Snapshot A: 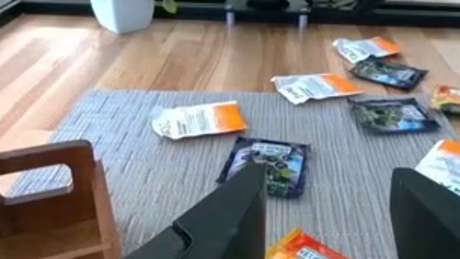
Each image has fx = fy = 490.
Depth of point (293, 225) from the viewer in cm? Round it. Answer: 33
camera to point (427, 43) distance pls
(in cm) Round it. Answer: 65
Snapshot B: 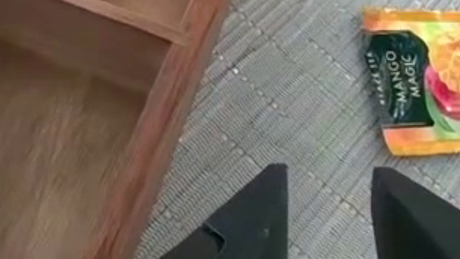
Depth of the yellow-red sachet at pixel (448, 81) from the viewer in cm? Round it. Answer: 19
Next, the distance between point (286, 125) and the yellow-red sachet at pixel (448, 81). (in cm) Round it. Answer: 7
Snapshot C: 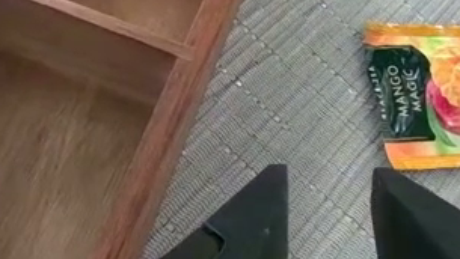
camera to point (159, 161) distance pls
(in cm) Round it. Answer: 13
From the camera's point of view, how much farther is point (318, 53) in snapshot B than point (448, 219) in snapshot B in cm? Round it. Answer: 12
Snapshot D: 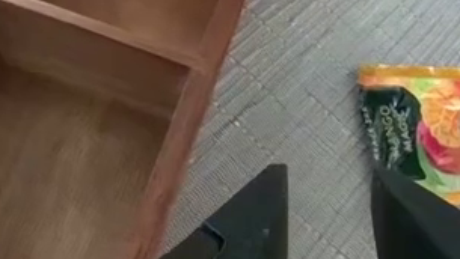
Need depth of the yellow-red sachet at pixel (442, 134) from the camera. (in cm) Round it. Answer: 20
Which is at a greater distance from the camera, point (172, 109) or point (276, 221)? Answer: point (172, 109)
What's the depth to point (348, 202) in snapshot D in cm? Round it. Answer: 19
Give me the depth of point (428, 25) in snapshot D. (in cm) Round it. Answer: 23
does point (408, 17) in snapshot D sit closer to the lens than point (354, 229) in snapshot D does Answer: nope
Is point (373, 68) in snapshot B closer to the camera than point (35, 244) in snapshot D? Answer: nope
